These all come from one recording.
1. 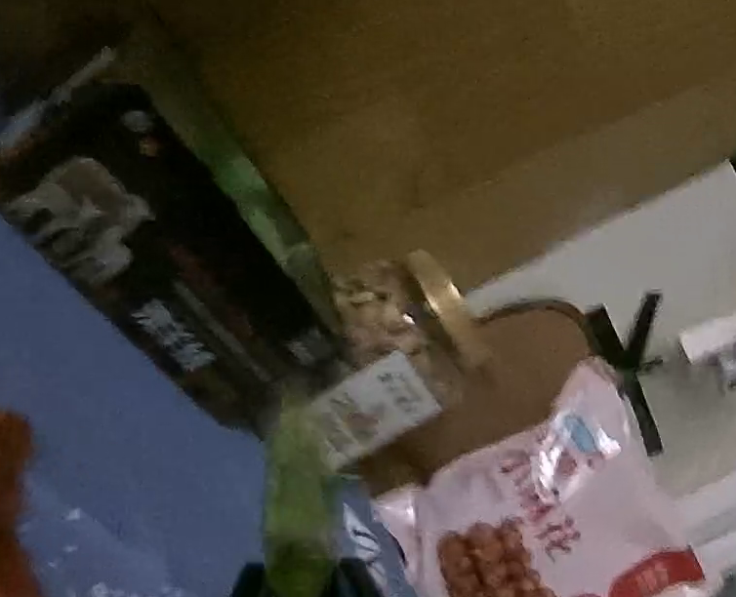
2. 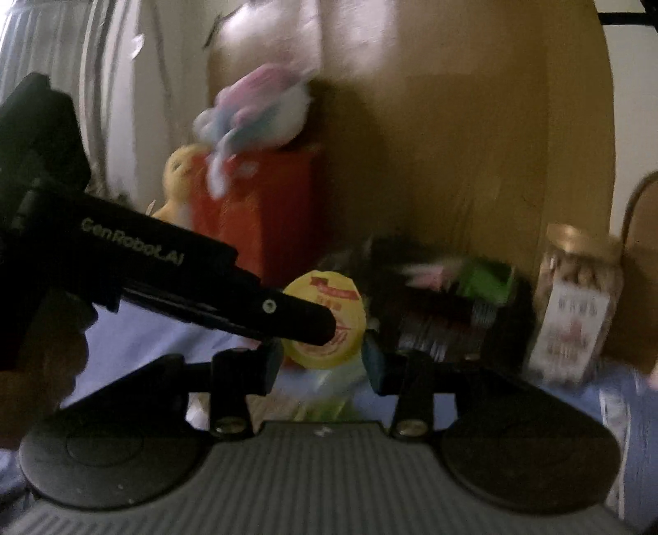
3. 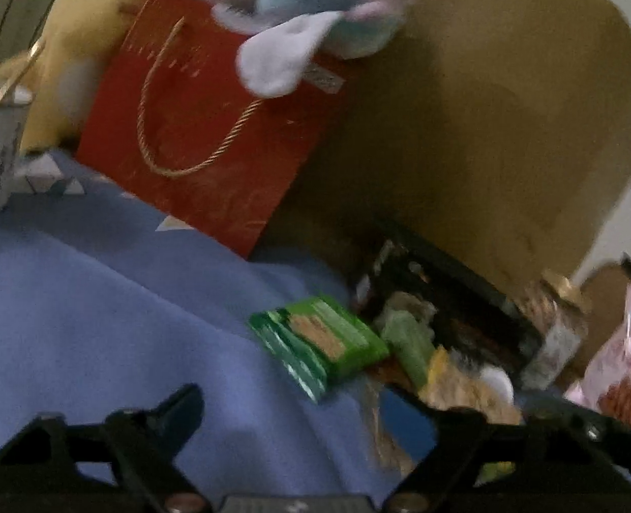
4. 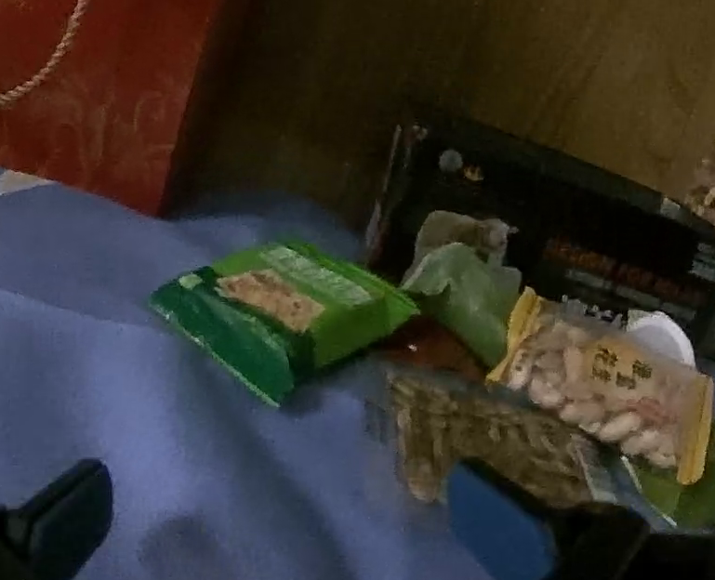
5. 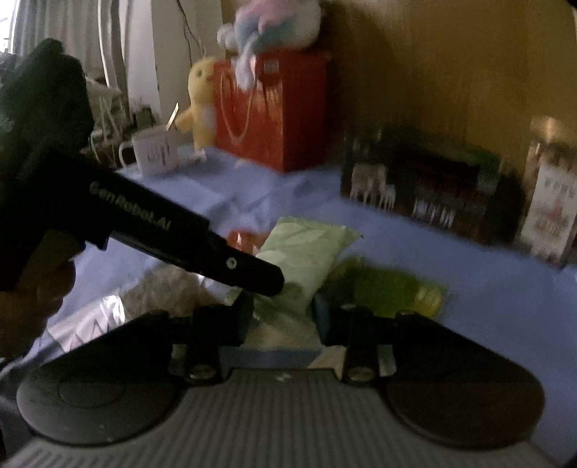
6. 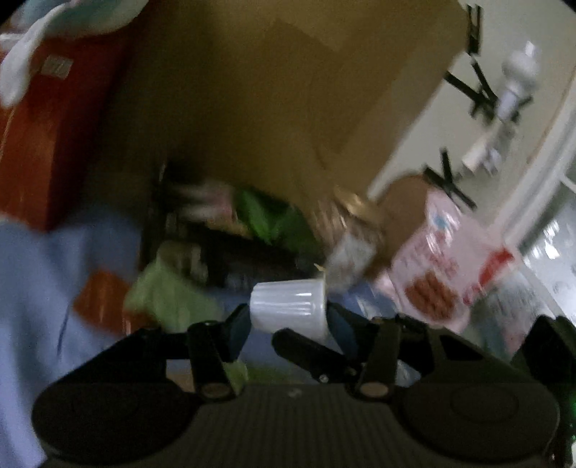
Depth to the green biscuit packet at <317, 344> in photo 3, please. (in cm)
I'd estimate 22.6 cm.
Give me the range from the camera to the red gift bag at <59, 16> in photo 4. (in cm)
I'd say 29.0 cm.
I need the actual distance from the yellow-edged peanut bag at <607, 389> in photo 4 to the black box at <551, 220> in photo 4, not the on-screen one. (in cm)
Around 11.0 cm, point to point.
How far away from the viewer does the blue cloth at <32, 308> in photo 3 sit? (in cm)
The camera is 15.3 cm from the blue cloth at <32, 308> in photo 3.
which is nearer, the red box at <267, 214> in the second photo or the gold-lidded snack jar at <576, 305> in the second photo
I'd say the gold-lidded snack jar.
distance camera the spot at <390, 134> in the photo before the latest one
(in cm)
Looks like 34.2 cm.
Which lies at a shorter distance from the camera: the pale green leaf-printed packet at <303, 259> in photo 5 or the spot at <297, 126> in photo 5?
That would be the pale green leaf-printed packet at <303, 259> in photo 5.
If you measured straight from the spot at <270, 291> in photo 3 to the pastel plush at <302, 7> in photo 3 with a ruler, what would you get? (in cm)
I get 22.5 cm.
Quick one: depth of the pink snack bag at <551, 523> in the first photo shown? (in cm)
52.8 cm, roughly.
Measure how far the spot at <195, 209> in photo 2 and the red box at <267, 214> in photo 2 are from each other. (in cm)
18.0 cm
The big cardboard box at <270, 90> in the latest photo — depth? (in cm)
28.6 cm.
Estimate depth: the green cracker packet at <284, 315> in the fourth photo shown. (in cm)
Approximately 23.3 cm.
